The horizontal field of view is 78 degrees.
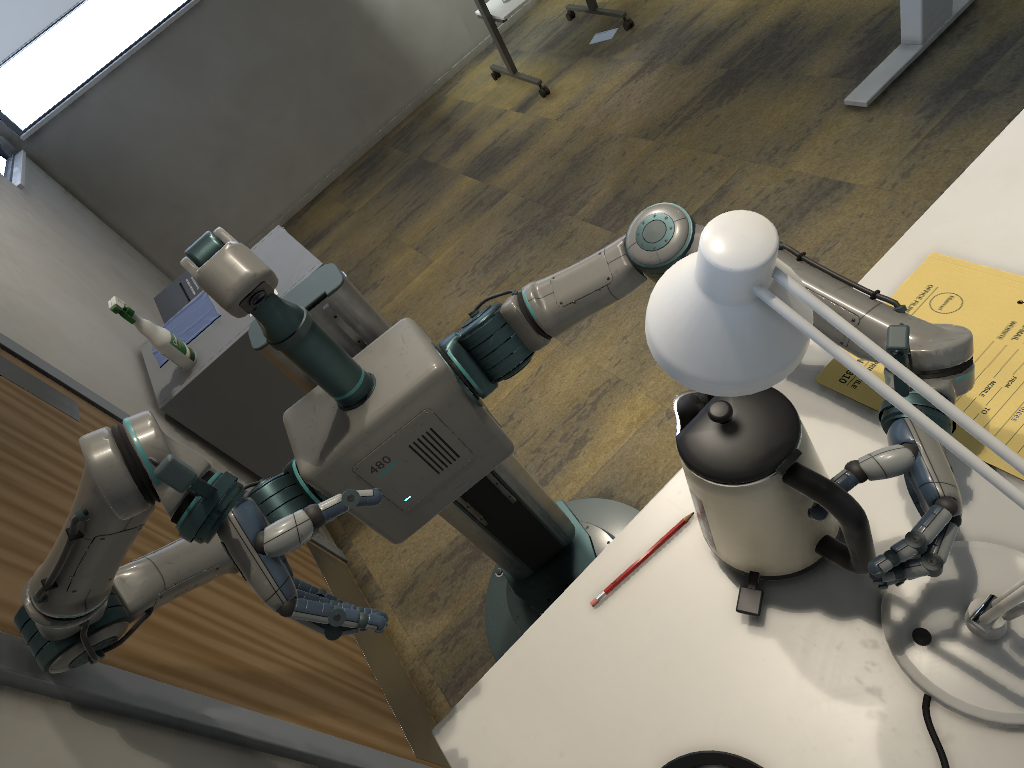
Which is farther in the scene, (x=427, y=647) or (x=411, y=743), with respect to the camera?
(x=427, y=647)

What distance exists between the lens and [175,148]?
3.579 m

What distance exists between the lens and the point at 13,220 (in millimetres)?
2150

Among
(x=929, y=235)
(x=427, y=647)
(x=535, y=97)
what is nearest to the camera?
(x=929, y=235)

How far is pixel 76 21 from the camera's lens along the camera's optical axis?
3.173 metres

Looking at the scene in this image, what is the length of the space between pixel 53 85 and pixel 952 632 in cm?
420.2

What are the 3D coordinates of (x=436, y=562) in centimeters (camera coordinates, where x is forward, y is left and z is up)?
(192.9, 23.1, -54.5)

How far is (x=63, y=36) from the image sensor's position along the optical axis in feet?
10.403

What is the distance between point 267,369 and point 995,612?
71.52 inches

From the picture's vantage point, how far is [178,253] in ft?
12.532

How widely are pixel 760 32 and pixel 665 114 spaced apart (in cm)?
59.4

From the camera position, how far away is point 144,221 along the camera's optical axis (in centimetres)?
365.0

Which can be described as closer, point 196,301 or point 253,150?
point 196,301

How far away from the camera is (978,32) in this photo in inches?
87.83

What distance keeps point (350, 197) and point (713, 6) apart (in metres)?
2.251

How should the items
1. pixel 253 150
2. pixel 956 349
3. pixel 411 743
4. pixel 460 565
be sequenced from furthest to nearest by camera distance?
pixel 253 150
pixel 460 565
pixel 411 743
pixel 956 349

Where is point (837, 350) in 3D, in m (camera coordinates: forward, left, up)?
(0.426, -0.220, 0.023)

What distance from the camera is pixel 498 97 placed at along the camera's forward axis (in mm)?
3741

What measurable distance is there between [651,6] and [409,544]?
10.600 ft

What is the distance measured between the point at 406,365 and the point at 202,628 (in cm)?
61.6

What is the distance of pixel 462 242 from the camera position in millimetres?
2959

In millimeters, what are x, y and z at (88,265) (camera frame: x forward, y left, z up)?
(2496, 1674, 468)

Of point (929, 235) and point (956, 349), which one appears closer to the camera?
point (956, 349)
